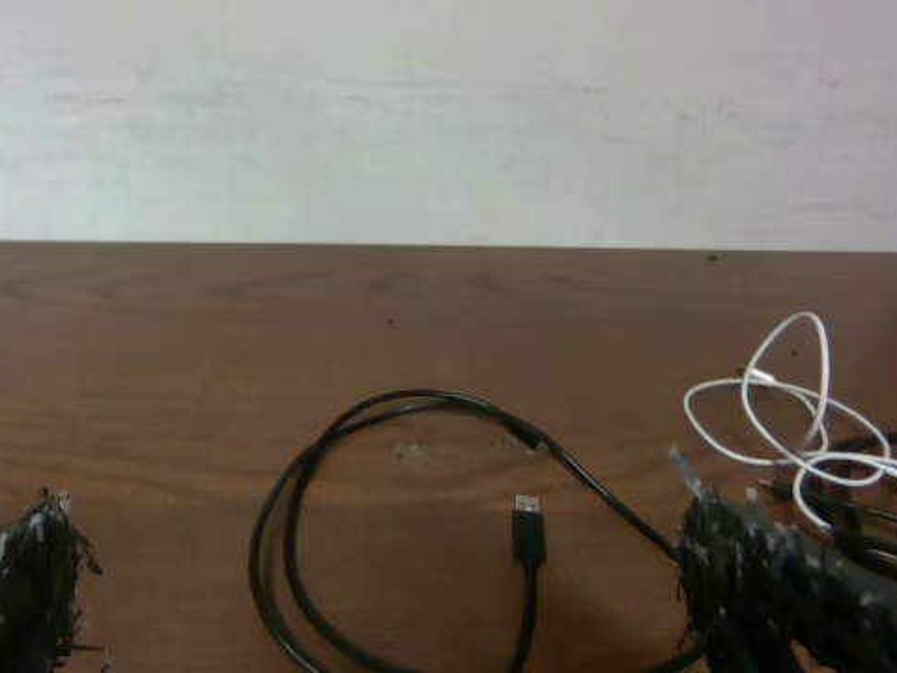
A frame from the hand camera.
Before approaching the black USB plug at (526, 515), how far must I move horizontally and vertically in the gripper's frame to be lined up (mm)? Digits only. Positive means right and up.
+82, -142

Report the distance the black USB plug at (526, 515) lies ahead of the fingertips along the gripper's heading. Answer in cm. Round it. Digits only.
17

